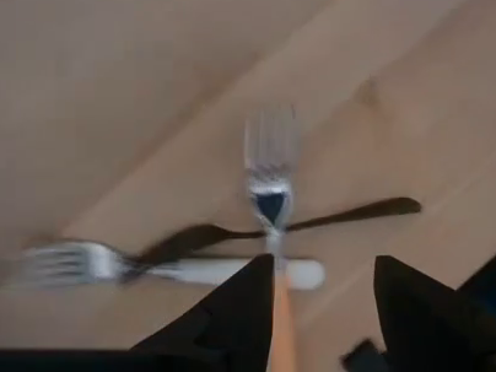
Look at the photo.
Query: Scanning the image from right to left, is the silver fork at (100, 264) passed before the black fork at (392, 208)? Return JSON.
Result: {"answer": "no"}
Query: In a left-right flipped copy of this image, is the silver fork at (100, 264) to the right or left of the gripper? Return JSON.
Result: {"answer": "right"}
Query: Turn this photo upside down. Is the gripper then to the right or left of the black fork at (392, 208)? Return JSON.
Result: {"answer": "right"}
